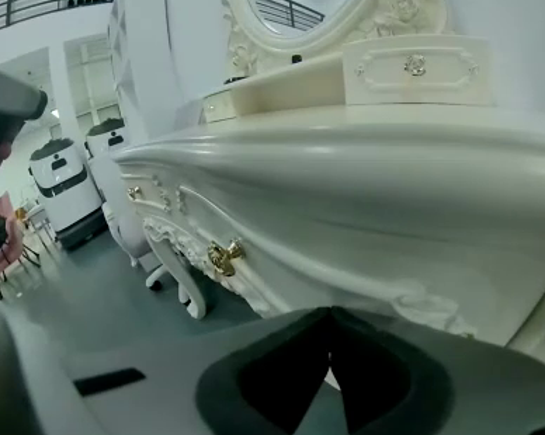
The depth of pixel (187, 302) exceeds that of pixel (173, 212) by 25.6in.
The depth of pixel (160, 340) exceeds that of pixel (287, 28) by 17.0in.
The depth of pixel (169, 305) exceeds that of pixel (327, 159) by 39.3in.
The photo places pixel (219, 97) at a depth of 22.2in.
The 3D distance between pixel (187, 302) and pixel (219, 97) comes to 35.2in.
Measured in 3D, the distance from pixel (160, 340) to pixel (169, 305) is 7.6in.
